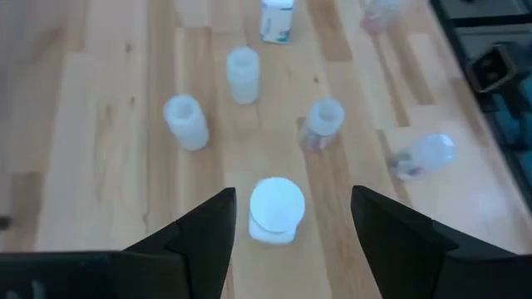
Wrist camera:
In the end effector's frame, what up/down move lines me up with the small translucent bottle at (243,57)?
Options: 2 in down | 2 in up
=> 2 in up
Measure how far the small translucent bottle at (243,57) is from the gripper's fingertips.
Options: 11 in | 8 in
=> 8 in
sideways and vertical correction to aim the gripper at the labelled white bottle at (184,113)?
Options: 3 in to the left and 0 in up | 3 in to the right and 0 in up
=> 3 in to the left and 0 in up
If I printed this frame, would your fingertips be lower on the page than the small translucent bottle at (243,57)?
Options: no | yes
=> yes
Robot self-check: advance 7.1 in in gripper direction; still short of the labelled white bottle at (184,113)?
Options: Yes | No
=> No
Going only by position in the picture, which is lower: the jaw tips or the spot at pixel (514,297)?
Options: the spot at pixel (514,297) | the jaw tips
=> the spot at pixel (514,297)
